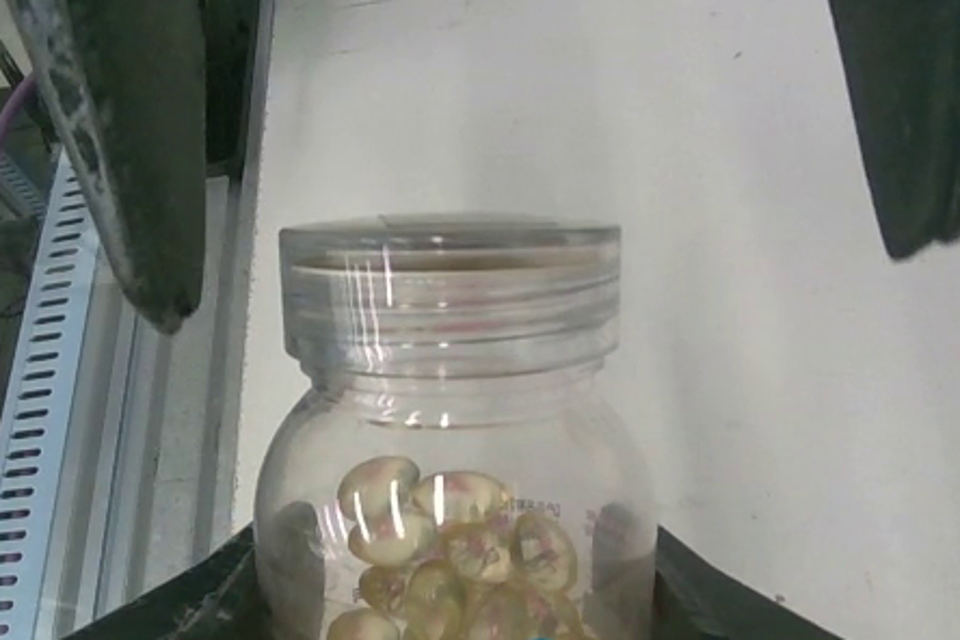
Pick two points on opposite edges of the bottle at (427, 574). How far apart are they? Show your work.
Physical size ≈ 4.9 cm
Edge pixels: (260, 574), (651, 574)
Size in the image = 651 - 260 = 391 px
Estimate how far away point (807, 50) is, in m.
0.462
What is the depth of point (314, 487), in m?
0.093
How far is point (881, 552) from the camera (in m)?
0.339
